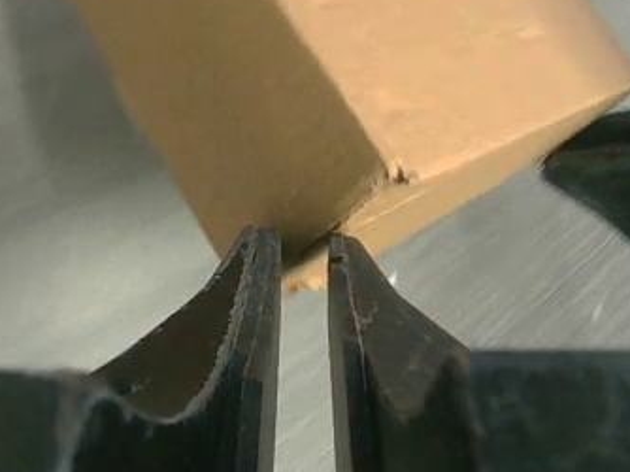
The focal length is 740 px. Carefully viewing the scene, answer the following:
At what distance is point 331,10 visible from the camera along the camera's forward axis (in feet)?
0.486

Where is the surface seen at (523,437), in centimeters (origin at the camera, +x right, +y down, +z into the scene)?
(0.9, 0.9, 3.3)

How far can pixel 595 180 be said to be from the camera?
0.886 ft

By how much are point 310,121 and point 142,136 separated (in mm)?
101

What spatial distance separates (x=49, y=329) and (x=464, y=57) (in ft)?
0.445

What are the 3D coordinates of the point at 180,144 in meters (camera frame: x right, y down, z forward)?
(-0.030, -0.021, 0.165)

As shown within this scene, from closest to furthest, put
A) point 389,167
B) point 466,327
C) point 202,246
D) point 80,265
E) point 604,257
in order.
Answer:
1. point 389,167
2. point 80,265
3. point 202,246
4. point 466,327
5. point 604,257

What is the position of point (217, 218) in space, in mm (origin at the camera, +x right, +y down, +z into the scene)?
(-21, -4, 164)

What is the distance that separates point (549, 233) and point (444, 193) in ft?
0.804

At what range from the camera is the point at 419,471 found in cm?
5.0

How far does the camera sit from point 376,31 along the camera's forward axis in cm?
15.6

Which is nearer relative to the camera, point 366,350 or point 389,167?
point 366,350

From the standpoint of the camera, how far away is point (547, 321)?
1.320 ft

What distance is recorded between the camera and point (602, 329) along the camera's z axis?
1.465ft

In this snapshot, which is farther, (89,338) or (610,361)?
(89,338)

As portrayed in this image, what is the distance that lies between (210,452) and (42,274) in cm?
16.7

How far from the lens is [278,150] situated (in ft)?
0.485

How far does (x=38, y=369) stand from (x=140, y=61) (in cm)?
9.7

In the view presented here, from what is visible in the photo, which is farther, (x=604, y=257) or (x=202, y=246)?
(x=604, y=257)

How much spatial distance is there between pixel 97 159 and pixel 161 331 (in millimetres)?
135

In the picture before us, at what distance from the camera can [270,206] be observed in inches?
6.04

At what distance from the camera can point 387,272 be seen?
1.018ft

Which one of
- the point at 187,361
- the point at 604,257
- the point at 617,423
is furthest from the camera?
the point at 604,257
